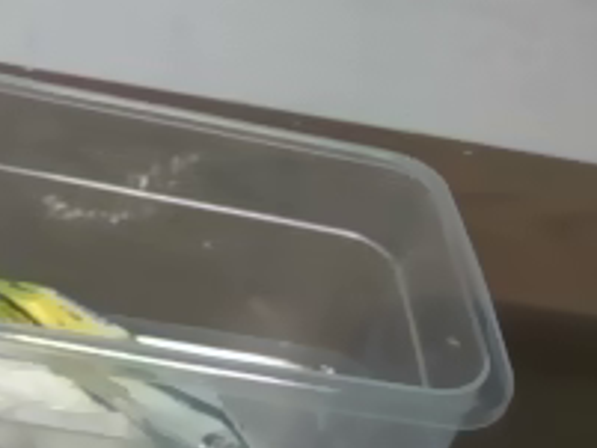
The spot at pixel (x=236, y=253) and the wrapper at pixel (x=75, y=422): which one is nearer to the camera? the wrapper at pixel (x=75, y=422)
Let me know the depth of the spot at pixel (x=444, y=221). 304mm
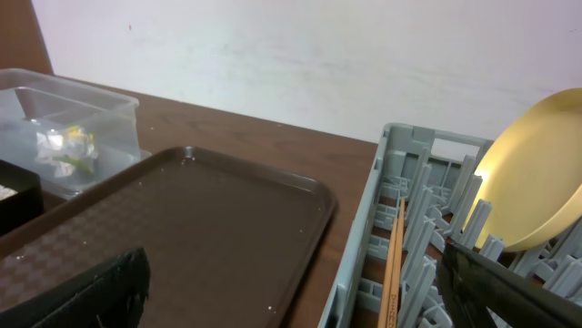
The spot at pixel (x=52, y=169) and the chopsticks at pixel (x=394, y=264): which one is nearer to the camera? the chopsticks at pixel (x=394, y=264)
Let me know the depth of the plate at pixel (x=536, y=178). 312mm
